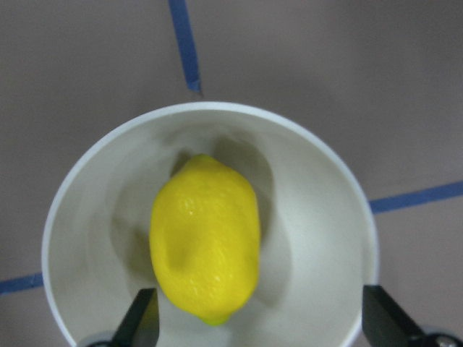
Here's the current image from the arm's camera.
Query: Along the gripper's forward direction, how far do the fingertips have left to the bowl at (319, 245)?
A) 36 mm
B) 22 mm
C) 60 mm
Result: A) 36 mm
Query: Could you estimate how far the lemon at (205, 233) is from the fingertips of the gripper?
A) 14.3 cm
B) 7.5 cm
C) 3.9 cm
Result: C) 3.9 cm
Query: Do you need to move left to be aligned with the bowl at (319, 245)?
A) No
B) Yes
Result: A) No
